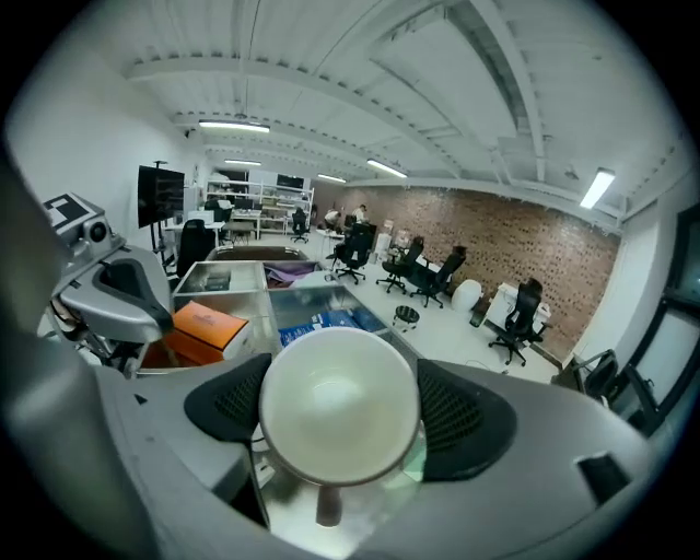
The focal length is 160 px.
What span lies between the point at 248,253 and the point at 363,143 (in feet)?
12.202

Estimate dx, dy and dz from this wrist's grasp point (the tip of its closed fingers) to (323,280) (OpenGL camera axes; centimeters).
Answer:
(-6.0, 4.4, -38.1)

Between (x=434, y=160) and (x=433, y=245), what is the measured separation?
1959mm

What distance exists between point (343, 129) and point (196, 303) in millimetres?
3669

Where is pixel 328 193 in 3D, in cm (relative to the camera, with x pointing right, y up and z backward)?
(-65.9, 329.5, -599.3)

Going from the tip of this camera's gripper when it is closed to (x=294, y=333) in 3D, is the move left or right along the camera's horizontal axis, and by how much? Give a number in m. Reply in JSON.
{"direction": "left", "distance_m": 0.109}

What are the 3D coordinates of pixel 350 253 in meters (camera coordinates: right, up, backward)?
(0.089, 0.445, -2.973)

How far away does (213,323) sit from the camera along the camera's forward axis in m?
0.251

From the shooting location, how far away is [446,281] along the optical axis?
2645 millimetres

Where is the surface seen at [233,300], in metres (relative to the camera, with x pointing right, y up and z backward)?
(-0.268, -0.054, -0.349)

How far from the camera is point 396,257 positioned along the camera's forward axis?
3561 millimetres

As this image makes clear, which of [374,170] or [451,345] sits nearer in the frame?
[451,345]

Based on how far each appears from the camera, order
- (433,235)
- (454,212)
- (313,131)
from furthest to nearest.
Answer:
1. (433,235)
2. (454,212)
3. (313,131)

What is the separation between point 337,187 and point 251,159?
3312mm

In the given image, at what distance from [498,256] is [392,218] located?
3030 mm

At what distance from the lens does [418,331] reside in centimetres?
220.1

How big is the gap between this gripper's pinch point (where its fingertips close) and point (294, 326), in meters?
0.300

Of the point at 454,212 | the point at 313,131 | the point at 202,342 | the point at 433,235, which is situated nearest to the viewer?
the point at 202,342

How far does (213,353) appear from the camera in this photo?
20.9 centimetres

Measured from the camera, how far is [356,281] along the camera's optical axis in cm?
323.3

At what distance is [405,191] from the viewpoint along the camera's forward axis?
13.846 ft

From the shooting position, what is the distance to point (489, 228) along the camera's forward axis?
2.609 metres

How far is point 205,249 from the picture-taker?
1559 mm

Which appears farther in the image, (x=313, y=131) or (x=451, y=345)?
(x=313, y=131)

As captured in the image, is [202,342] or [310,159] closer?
[202,342]

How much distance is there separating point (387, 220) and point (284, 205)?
358.3 cm

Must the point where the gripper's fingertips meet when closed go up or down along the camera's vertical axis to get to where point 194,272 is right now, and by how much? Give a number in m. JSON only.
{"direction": "up", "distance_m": 0.068}
